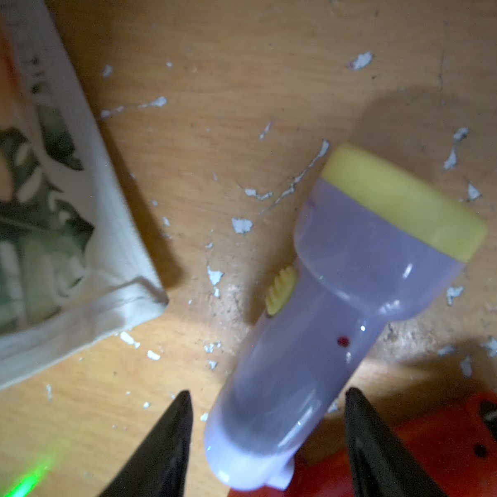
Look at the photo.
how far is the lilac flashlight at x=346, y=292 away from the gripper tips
4.8 centimeters
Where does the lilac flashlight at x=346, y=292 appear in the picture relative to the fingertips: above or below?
above
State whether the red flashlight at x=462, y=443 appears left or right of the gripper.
right
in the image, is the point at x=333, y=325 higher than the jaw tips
yes
